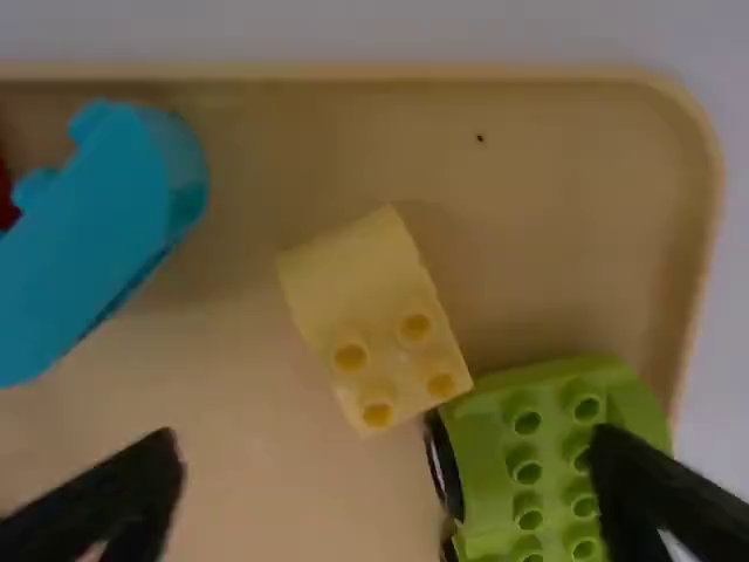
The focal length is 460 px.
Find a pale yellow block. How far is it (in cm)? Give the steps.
Location: (359, 292)
Edges: (332, 232), (414, 414)
Apparent size = √((414 − 332)² + (414 − 232)²) = 200 px
True size ≈ 5.1 cm
Depth = focal length × true size ÷ apparent size = 460 × 5.1 ÷ 200 = 11.7 cm
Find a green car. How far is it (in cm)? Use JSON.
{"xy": [508, 441], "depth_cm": 12.1}
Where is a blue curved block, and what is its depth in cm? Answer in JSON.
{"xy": [105, 217], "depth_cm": 8.1}
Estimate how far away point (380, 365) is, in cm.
11.1
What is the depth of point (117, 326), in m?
0.12
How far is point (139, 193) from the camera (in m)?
0.08
